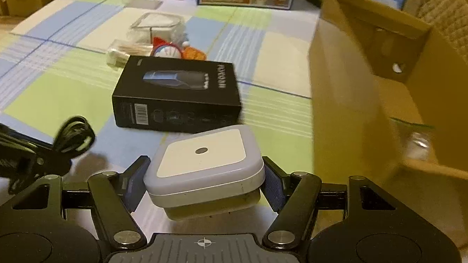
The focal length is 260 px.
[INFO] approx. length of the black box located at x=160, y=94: 0.125 meters.
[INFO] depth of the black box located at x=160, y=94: 0.252 meters.
